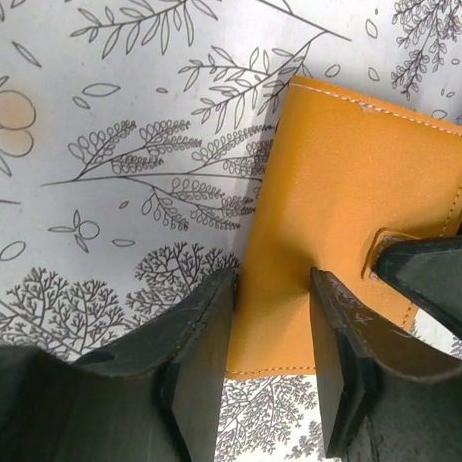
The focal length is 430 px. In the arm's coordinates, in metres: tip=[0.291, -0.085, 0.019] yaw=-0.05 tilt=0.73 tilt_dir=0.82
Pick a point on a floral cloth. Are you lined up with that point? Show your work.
Floral cloth: at (67, 107)
Where the gripper would land if lowered vertically: (273, 280)
Error right in the picture ≈ -0.055 m
Error up in the picture ≈ 0.059 m
Picture right, in the arm's axes = (cos(yaw), sin(yaw)) = (cos(-0.05), sin(-0.05)) = (0.999, -0.050)
Picture up, in the arm's axes = (-sin(yaw), cos(yaw)) = (0.050, 0.999)
Move = error right × picture right + error up × picture up = -0.055 × (0.999, -0.050) + 0.059 × (0.050, 0.999) = (-0.052, 0.062) m
New position = tip + move = (0.291, -0.085) + (-0.052, 0.062) = (0.239, -0.023) m
Distance to move = √((-0.052)² + 0.062²) = 0.081 m
Lined up (within 0.02 m)? 0.081 ≥ 0.02, so no
